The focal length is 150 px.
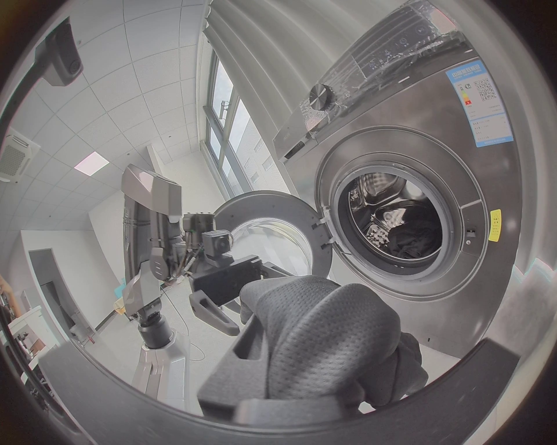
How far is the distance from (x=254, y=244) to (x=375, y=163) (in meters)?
0.374

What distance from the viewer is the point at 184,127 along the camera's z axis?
8.417 ft

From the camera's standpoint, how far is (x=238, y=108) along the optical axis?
173.9 centimetres

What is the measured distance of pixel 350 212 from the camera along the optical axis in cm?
45.8

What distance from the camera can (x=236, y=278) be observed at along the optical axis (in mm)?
194

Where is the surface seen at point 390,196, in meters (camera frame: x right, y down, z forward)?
(0.443, -0.102, 0.510)

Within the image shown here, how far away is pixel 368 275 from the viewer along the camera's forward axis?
17.22 inches

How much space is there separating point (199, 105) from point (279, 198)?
10.495ft

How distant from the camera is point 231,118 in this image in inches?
76.45

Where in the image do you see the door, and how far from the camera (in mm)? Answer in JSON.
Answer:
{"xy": [274, 232], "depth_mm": 453}

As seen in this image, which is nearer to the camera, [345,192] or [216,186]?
[345,192]

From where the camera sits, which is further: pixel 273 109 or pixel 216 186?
pixel 216 186

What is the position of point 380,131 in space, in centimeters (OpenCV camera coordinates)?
(18.0, -16.0, 21.1)

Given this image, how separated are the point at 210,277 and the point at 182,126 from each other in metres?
3.700

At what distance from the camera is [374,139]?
23.0 cm

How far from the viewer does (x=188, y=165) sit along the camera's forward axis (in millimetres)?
3564

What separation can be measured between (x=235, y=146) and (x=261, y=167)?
2.893 ft

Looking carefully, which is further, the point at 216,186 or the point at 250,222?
the point at 216,186
